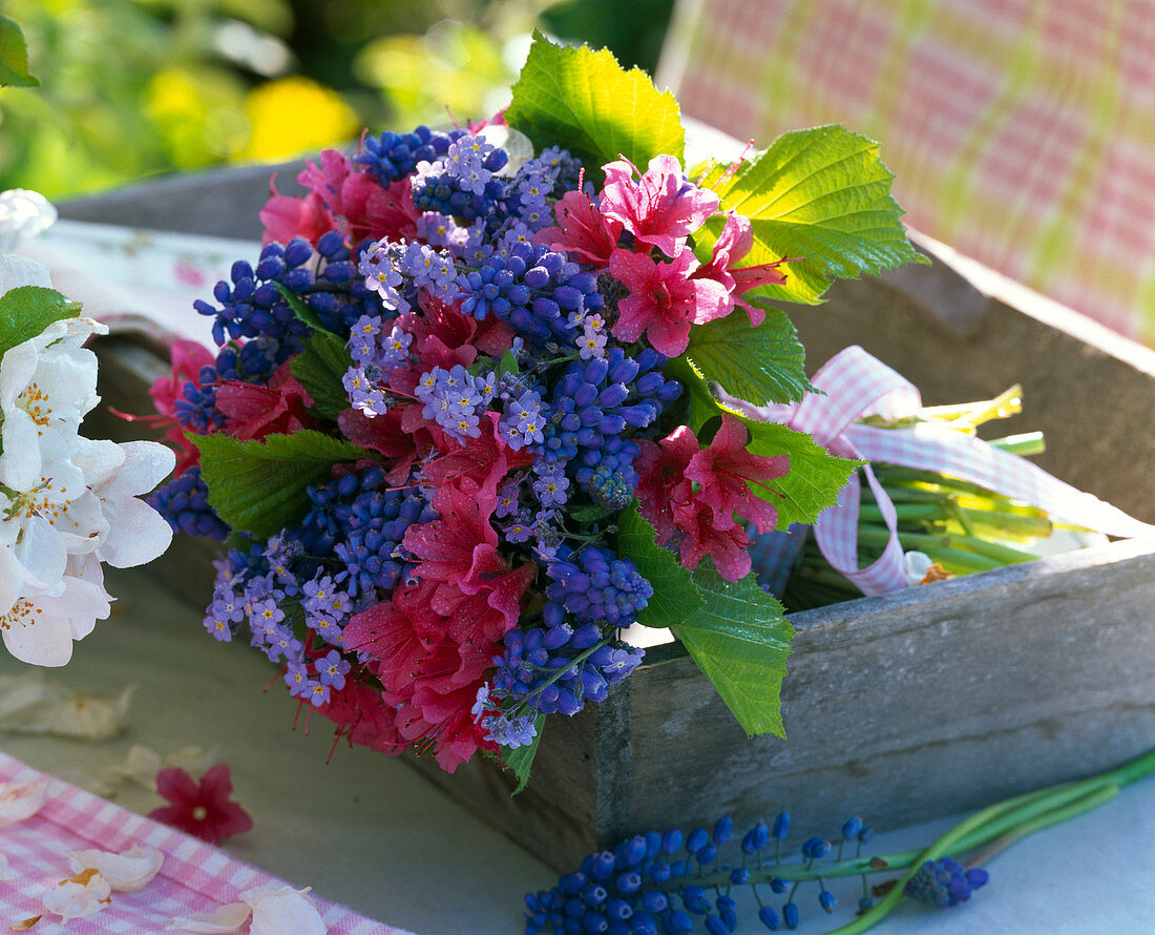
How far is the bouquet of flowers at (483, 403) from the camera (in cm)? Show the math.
Endpoints: (151, 494), (839, 489)
Real span ≈ 20.2 cm
Span in pixels = sqrt((839 - 151)^2 + (494 - 489)^2) = 688 px
Focal length ≈ 3250 px
Depth = focal length * real span / span in pixels = 3250 * 20.2 / 688 = 95.4 cm
